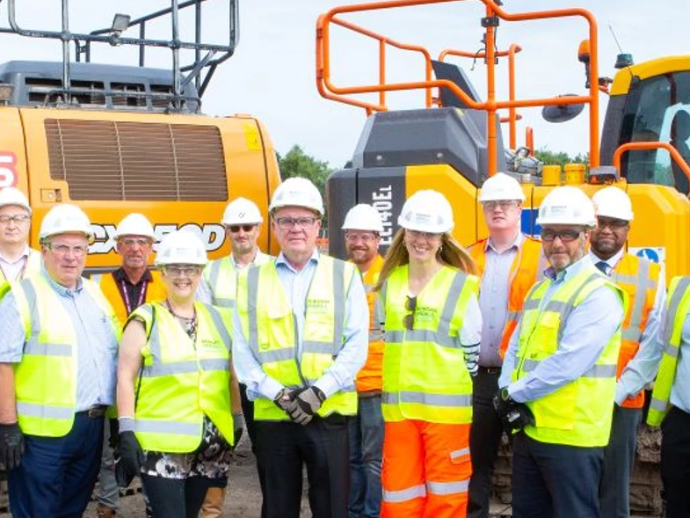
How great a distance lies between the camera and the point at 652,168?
10.3 m

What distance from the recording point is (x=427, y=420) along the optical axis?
19.5ft

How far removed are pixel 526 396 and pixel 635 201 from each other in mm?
2803

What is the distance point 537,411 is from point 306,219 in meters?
1.33

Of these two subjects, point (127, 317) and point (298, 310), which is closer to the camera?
point (298, 310)

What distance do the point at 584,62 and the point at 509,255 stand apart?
3408 millimetres

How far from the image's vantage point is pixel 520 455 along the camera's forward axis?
598cm

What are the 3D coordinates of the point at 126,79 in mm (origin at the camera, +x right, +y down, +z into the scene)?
(-1621, -1328, 9748)

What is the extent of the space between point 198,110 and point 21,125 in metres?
1.85

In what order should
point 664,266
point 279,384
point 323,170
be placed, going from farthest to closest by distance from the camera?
point 323,170, point 664,266, point 279,384

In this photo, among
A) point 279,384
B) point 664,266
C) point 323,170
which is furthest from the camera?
point 323,170

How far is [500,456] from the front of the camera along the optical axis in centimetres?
829

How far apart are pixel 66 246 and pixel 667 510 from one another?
303 cm

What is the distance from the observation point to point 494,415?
6.73m

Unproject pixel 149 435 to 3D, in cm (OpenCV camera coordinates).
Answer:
(-84, 76, 564)

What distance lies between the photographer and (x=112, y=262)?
8.36 metres

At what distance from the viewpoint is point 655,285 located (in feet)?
21.2

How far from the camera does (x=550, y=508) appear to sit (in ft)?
19.5

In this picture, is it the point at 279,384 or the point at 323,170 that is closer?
the point at 279,384

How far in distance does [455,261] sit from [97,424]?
1817 mm

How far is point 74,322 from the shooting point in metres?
5.78

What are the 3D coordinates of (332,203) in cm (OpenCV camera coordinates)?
(-9, -37, 902)

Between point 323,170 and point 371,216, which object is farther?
point 323,170
